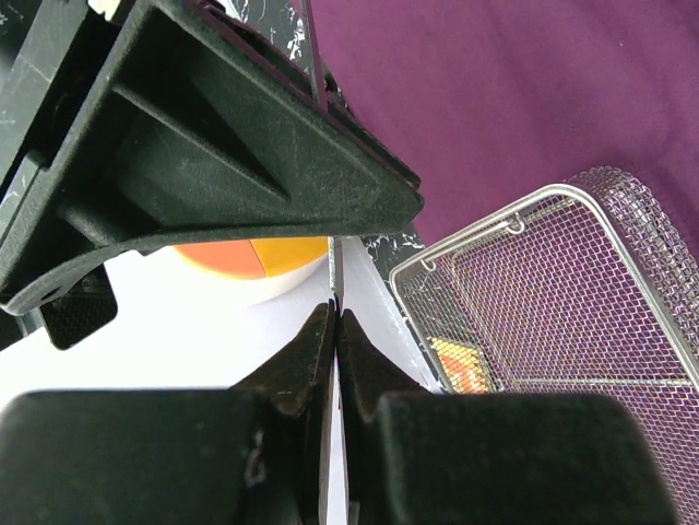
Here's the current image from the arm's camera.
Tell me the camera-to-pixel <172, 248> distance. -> 40 cm
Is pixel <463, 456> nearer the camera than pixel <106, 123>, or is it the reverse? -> Pixel <463, 456>
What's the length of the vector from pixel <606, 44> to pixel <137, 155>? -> 27 cm
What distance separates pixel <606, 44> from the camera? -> 25 cm
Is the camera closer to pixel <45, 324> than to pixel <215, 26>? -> No
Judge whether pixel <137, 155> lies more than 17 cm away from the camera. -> No
